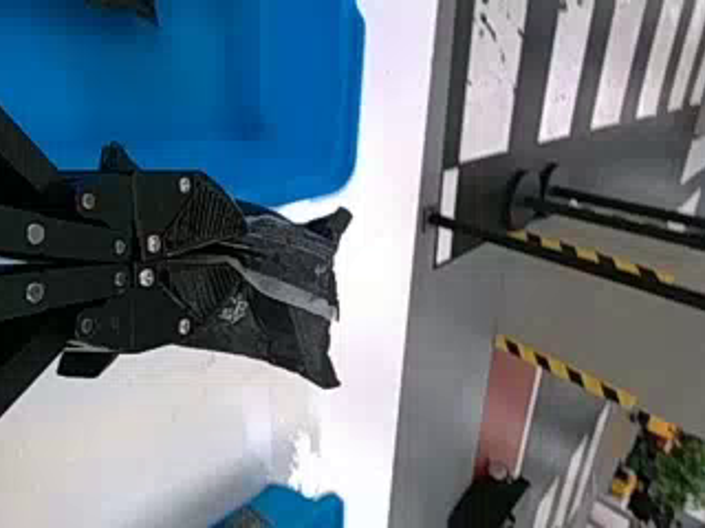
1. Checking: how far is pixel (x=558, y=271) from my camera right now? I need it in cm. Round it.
236 centimeters
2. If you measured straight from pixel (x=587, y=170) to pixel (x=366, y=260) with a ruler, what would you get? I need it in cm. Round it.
308 centimeters
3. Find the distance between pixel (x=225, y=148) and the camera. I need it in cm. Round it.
34 centimeters
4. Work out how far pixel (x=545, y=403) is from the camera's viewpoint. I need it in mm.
3916 millimeters
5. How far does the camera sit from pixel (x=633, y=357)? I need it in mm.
2184 millimeters
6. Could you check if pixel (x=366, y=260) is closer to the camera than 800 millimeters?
Yes
